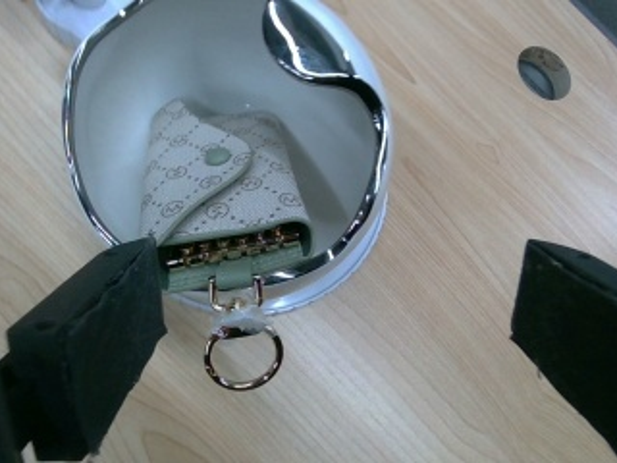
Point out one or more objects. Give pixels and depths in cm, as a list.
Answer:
- white bowl [110, 58]: 17.5 cm
- patterned key pouch [213, 188]: 15.5 cm

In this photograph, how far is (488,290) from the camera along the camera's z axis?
0.901 ft

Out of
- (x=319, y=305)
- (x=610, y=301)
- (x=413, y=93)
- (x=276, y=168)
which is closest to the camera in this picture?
(x=610, y=301)

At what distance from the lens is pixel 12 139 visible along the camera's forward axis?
0.742ft

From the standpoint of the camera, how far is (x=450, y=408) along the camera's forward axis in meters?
0.248

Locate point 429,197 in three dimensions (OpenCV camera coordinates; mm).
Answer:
(81, -23, 282)

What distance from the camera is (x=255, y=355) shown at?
228mm

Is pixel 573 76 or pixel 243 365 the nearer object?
pixel 243 365

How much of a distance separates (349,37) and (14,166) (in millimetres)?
191

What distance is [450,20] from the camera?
332mm

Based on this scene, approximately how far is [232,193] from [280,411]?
0.129 m

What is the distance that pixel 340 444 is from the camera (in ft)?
0.746

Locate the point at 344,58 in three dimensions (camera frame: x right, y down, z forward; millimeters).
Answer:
(13, -62, 149)

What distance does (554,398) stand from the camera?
0.266 metres

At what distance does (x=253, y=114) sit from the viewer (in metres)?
0.219

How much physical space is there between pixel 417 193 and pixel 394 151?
33 mm

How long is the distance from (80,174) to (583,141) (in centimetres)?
35.4

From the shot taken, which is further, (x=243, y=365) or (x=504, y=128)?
(x=504, y=128)
